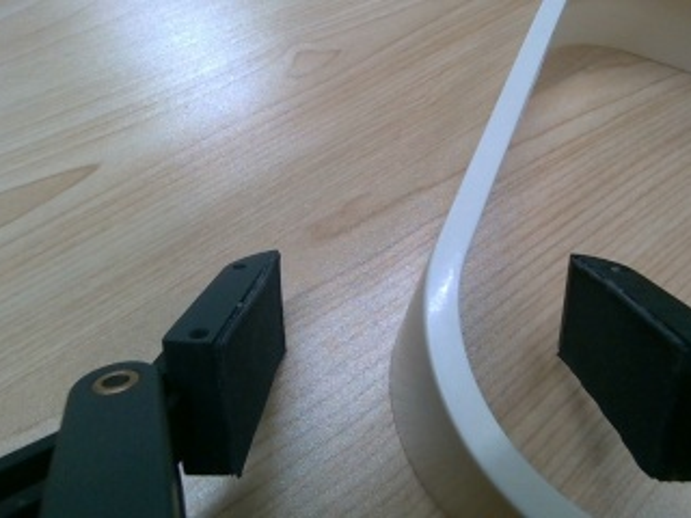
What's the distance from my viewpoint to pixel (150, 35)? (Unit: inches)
Relative to the camera, pixel (150, 35) sits at a depth of 6.4 inches.

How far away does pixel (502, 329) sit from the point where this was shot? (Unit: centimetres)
The camera is separated from pixel (502, 329) by 11.1 centimetres.

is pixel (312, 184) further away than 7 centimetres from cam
Yes.

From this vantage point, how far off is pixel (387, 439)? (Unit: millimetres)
The range from the camera to pixel (387, 439) is 99 millimetres.

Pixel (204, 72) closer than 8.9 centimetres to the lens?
No.

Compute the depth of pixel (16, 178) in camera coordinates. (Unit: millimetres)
The camera sees pixel (16, 178) at a depth of 131 millimetres.

